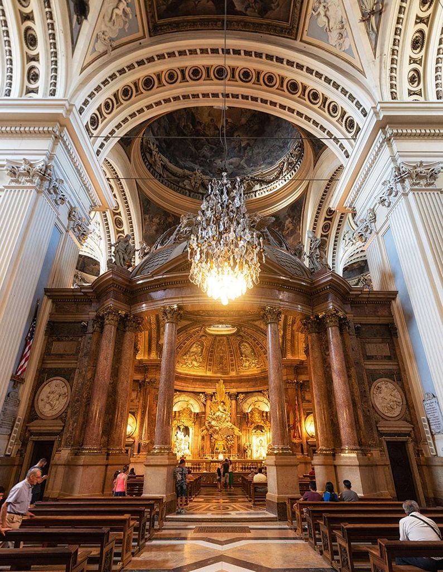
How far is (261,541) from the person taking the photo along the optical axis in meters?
6.22

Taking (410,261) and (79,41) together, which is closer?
(410,261)

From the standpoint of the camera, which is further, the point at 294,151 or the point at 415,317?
the point at 294,151

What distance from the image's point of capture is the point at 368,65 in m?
12.3

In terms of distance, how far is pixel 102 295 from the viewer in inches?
480

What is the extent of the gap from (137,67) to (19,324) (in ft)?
35.1

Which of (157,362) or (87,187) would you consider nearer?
(87,187)

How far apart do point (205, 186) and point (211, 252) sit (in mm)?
14998

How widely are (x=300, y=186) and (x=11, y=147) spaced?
15081 mm

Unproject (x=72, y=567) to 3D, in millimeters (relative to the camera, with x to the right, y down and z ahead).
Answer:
(-1423, 2688, 3387)

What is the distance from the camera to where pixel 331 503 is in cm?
628

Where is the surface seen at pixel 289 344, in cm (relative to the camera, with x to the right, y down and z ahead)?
(313, 272, 1634)

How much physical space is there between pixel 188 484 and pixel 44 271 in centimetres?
880

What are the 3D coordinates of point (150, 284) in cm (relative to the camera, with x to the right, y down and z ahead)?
(-242, -7, 1206)

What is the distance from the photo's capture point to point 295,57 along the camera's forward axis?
13.6m

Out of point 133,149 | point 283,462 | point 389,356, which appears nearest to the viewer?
point 283,462

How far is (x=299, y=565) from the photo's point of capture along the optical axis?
4852mm

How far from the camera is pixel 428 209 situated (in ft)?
33.7

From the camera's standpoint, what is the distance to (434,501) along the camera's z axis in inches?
372

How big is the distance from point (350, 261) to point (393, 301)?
1277 centimetres

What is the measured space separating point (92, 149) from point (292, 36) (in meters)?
8.82

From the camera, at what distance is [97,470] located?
984 centimetres

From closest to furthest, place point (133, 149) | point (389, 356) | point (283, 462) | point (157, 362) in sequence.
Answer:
point (283, 462), point (389, 356), point (157, 362), point (133, 149)
